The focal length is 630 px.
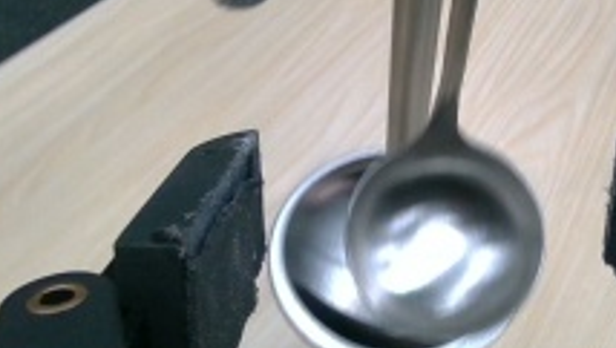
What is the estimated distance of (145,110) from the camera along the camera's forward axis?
453 mm

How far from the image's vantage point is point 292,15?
513mm

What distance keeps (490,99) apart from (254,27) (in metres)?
0.197

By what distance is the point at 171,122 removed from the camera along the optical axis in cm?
44.5

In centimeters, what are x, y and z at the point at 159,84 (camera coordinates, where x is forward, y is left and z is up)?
(46.9, 10.7, 6.6)

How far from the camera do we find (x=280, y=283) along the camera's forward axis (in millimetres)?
353

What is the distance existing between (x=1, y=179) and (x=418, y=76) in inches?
11.68

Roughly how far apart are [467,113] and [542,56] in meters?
0.089

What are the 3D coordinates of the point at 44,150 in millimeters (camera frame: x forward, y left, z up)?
(437, 173, 16)

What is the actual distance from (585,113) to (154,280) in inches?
16.29

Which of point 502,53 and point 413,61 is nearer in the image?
point 413,61

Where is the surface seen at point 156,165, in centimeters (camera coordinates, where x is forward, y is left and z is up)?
(42.1, 9.6, 0.6)

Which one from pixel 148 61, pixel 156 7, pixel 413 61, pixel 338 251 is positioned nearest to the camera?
pixel 413 61

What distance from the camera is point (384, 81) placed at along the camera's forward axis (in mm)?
456

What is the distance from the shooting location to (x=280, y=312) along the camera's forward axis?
0.347 metres

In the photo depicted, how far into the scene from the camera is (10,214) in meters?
0.406

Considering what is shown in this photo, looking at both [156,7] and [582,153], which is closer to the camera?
[582,153]

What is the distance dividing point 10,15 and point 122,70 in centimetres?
141.6

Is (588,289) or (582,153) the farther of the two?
(582,153)

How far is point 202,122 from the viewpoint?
0.442 m

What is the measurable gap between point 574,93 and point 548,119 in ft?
0.117

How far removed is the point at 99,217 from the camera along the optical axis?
0.398 meters

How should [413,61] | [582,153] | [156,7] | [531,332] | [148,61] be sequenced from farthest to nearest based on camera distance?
[156,7] > [148,61] > [582,153] > [531,332] > [413,61]
